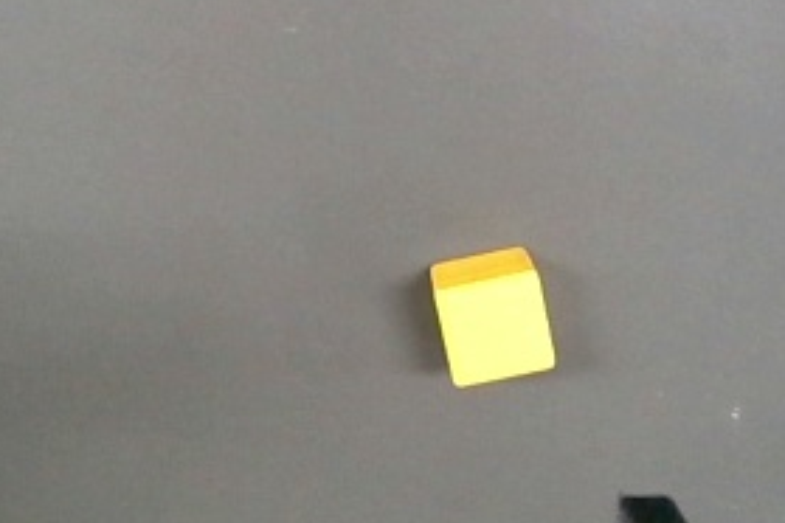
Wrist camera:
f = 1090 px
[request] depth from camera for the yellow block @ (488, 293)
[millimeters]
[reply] 516 mm
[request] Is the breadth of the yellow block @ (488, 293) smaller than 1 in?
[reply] nope
